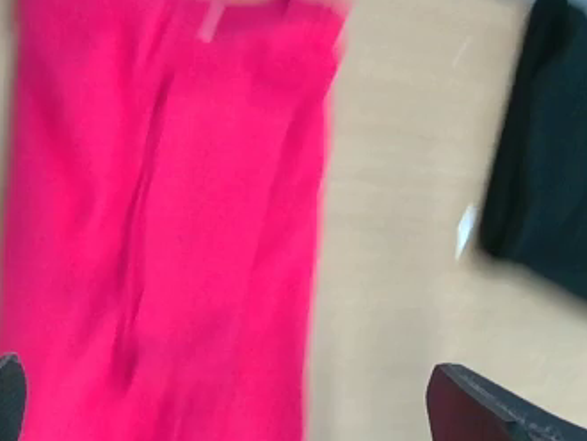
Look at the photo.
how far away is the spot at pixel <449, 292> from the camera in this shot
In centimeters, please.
around 53.4 cm
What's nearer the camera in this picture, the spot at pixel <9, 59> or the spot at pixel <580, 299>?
the spot at pixel <9, 59>
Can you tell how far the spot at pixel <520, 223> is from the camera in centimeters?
around 54.1 cm
